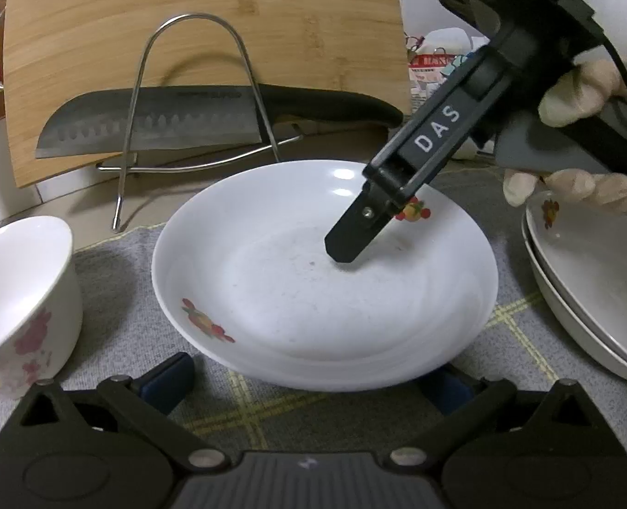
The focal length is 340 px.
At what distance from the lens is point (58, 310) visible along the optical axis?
122 mm

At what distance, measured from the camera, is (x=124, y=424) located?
69 mm

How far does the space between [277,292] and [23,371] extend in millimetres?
138

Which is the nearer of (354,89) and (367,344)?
(367,344)

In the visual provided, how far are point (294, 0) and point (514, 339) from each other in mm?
295

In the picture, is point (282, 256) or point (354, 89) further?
point (354, 89)

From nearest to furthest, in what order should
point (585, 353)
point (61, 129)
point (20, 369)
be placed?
point (20, 369), point (585, 353), point (61, 129)

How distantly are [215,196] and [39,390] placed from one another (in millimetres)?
163

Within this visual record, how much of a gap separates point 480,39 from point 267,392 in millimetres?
382

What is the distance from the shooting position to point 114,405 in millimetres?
74

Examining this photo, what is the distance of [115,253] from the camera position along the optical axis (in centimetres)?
21.2

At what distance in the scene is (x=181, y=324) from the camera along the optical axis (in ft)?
0.421

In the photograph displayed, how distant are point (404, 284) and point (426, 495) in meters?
0.148

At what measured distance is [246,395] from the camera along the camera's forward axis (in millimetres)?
138

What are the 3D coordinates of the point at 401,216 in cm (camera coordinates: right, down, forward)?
(5.9, -2.6, 22.5)

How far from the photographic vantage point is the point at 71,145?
7.80 inches

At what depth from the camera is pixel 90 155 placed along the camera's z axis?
0.689ft

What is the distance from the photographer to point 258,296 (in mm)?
180

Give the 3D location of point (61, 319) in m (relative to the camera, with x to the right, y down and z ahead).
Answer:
(-0.117, 0.029, 0.125)

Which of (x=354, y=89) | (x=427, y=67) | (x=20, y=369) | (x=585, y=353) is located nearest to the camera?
(x=20, y=369)

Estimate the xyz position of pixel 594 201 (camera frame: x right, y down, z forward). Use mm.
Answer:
(146, -30, 132)

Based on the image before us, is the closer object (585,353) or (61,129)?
(585,353)

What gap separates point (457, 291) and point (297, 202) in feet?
0.407
